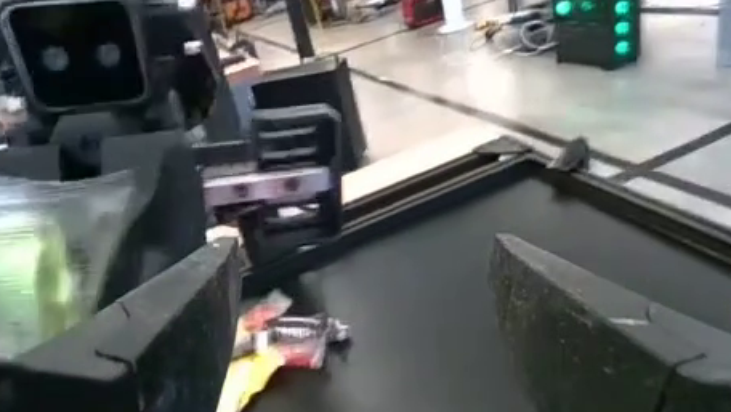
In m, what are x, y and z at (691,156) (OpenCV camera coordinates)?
(1.348, -0.211, 2.286)

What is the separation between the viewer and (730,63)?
9.864 ft

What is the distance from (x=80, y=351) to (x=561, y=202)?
2.081 ft

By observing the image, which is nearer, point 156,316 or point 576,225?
point 156,316

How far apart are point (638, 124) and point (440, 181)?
228.4 cm

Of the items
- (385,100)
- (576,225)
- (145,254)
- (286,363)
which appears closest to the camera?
(145,254)

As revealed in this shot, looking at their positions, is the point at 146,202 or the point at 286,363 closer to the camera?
the point at 146,202

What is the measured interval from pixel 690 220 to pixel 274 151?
48.6 centimetres

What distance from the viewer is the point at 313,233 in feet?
0.74

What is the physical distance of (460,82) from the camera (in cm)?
370.8

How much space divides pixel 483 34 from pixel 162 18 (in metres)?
4.49

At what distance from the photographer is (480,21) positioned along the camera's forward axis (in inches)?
171.44

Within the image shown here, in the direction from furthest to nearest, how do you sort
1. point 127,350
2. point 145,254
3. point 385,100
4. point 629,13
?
1. point 385,100
2. point 629,13
3. point 145,254
4. point 127,350

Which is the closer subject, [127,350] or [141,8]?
[127,350]

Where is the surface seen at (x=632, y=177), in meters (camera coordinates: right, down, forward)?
(1.083, -0.122, 2.233)

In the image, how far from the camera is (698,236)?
1.713 ft

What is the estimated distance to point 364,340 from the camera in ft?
1.65

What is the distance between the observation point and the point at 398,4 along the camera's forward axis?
549.8 cm

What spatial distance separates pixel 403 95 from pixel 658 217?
3.26 metres

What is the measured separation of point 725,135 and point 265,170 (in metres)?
2.69

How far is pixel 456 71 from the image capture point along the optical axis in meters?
3.95

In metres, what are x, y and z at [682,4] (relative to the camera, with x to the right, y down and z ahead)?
(1.911, -1.229, 3.273)

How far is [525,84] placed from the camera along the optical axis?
3440mm
